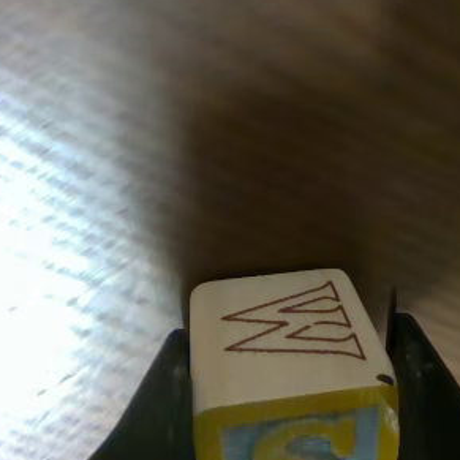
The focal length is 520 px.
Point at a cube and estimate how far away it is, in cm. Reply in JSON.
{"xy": [296, 399], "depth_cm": 7.1}
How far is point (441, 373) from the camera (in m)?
0.072
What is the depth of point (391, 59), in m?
0.089
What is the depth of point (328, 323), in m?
0.085
